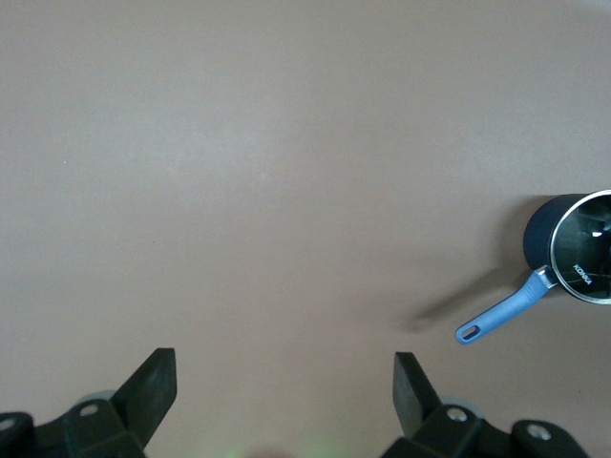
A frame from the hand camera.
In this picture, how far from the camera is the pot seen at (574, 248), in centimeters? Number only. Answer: 60.4
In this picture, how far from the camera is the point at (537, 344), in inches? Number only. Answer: 25.4
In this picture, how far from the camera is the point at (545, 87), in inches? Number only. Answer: 23.6
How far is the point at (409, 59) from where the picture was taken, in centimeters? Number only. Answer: 60.1
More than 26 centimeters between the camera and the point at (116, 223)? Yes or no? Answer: yes
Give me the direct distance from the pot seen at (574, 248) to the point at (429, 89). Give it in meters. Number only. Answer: 0.355
